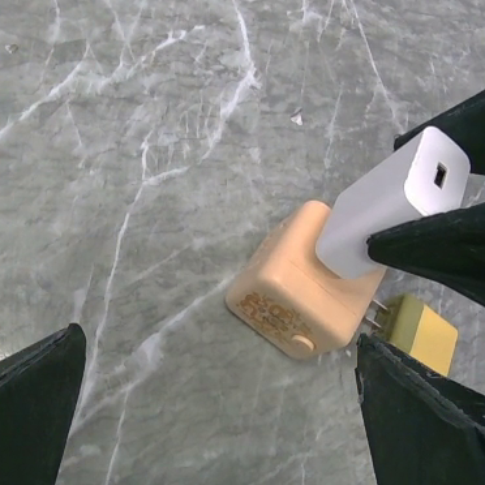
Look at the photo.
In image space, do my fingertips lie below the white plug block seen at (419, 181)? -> yes
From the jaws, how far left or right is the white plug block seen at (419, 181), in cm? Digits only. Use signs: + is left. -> -7.1
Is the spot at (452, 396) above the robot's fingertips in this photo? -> no
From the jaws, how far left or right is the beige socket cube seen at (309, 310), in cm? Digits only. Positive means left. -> -3.8
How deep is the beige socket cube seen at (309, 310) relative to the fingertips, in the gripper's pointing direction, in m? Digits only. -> 0.062
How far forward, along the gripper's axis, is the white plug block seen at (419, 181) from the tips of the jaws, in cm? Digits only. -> 6.7
